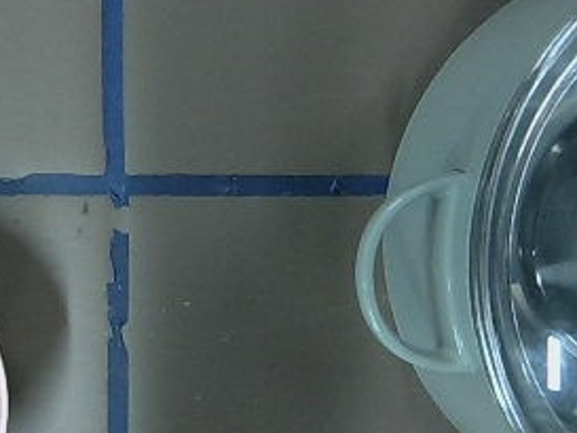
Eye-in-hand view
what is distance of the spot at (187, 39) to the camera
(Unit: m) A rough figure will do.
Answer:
0.46 m.
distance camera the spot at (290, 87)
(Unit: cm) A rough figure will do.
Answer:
47 cm.
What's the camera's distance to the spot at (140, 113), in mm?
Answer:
457 mm.
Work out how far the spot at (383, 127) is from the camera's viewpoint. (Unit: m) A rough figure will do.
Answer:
0.47 m.
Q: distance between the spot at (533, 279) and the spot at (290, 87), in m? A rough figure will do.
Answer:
0.14 m.
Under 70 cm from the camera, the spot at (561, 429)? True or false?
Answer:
True.
